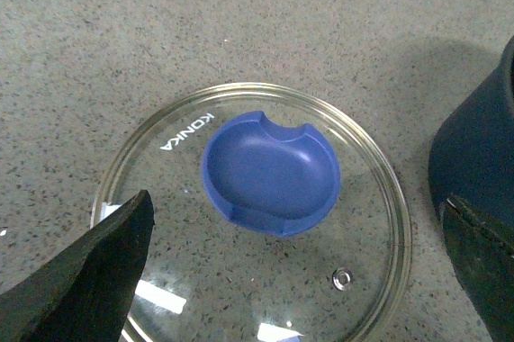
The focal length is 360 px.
distance from fingertips to the lid near [220, 281]: 9.4cm
